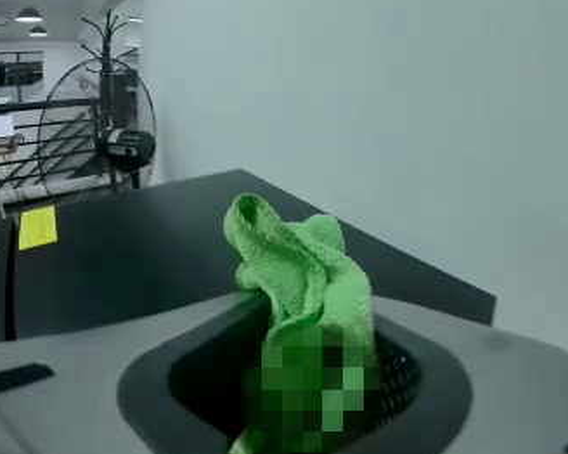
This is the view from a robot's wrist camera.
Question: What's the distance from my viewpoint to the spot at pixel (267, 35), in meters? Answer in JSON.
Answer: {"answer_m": 0.649}

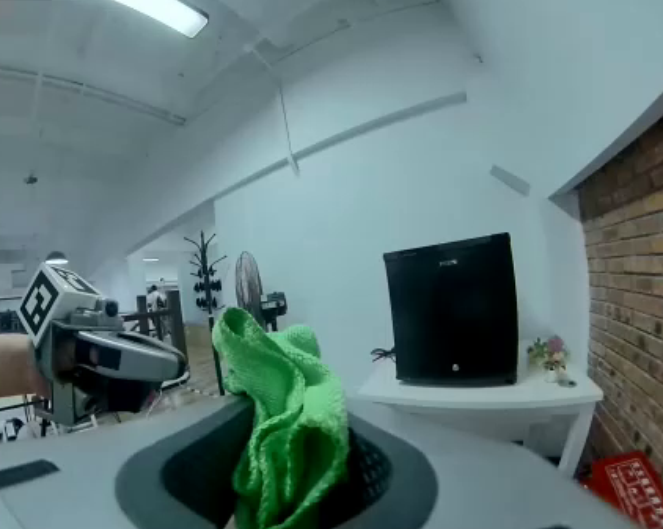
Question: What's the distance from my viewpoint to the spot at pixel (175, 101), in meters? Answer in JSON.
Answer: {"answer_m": 2.220}

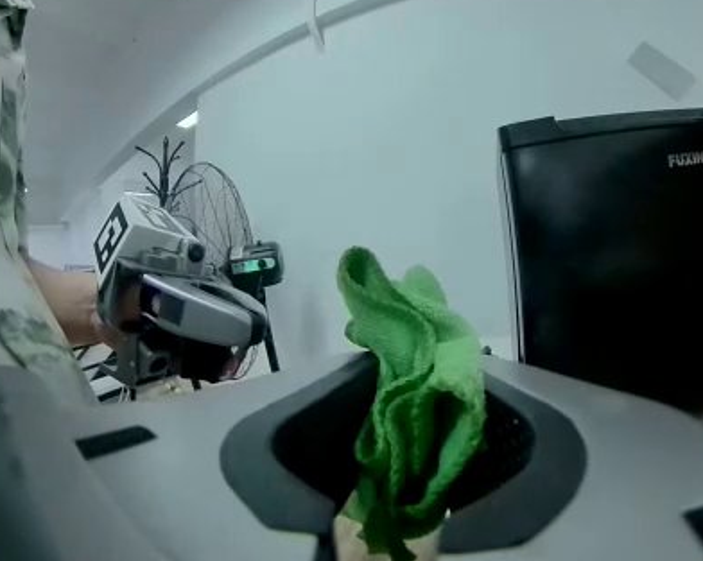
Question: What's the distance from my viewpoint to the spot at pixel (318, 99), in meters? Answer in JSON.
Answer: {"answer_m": 1.059}

